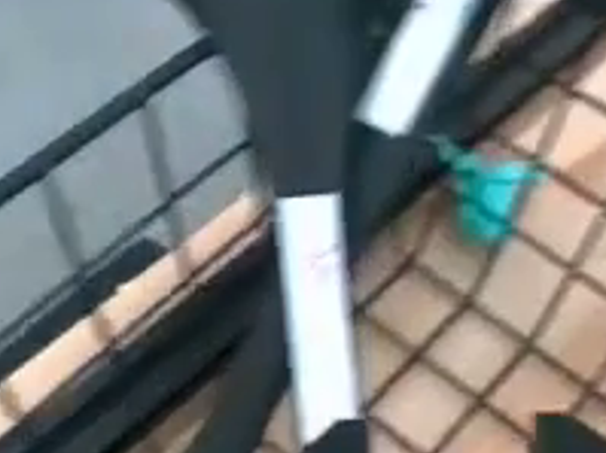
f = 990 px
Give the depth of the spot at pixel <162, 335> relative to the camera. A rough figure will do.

Approx. 31 cm

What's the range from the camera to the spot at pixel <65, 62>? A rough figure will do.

Approx. 160 cm

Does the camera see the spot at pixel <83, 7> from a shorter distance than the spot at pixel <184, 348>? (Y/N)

N

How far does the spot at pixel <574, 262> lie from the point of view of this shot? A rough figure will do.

Approx. 35 cm

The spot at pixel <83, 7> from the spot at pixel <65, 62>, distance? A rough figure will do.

Approx. 12 cm

